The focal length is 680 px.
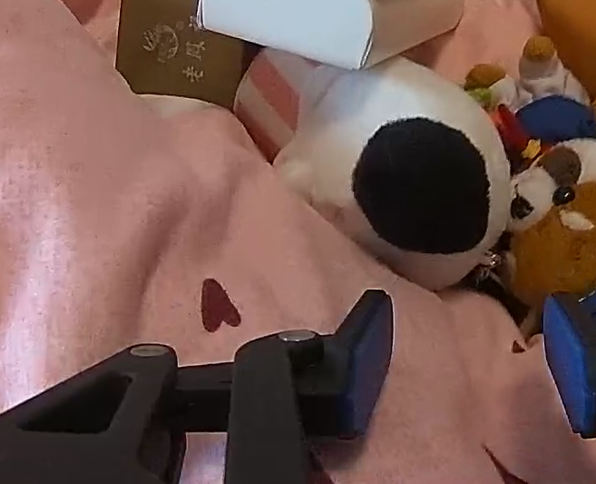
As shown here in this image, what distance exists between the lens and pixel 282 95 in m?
0.243

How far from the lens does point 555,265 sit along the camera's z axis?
9.01 inches

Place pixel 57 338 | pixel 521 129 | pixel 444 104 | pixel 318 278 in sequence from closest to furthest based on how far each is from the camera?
pixel 57 338, pixel 318 278, pixel 444 104, pixel 521 129

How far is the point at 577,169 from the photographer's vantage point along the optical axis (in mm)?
234

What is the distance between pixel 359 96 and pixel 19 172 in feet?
0.365

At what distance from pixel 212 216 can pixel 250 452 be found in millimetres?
104

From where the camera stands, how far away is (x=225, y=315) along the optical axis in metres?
0.155

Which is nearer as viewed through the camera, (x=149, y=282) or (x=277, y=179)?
(x=149, y=282)

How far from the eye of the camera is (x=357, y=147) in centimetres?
20.8

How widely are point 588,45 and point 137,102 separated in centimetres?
19.4

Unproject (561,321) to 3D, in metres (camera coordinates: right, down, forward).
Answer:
(0.048, 0.016, 0.124)

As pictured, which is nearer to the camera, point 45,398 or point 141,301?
point 45,398

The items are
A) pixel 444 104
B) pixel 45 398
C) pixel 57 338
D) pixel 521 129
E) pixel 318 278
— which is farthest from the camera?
pixel 521 129

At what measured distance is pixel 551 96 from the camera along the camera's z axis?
270 mm

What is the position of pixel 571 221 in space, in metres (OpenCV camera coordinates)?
(0.093, -0.006, 0.227)

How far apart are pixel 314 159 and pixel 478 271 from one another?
0.226 feet

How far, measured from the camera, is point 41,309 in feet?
0.457

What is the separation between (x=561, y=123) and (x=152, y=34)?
6.58 inches

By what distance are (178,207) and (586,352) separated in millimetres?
103

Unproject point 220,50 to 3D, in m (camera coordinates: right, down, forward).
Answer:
(-0.031, -0.070, 0.257)

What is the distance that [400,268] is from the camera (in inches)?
8.03

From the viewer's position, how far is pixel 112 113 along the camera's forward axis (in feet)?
0.637

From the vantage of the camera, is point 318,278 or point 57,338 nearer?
point 57,338
